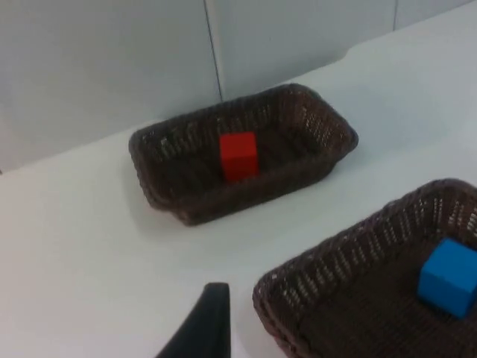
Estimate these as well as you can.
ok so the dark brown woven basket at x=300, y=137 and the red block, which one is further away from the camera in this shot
dark brown woven basket
